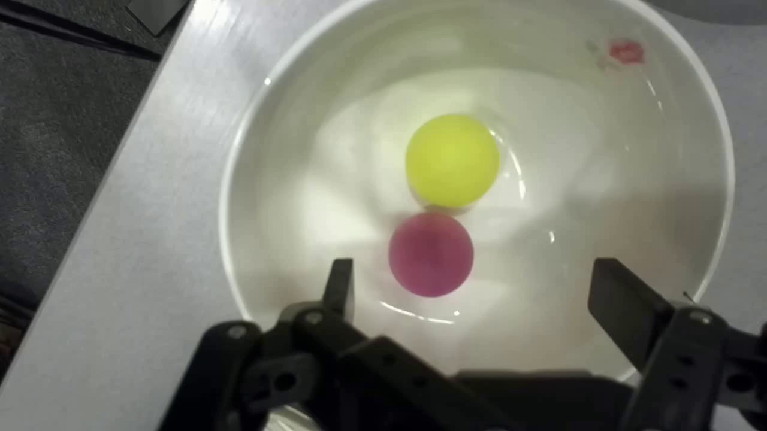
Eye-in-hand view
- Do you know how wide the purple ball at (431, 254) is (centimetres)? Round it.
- The real-world width of the purple ball at (431, 254) is close to 4 cm.
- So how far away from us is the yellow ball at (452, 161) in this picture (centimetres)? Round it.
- The camera sees the yellow ball at (452, 161) at a depth of 17 cm.
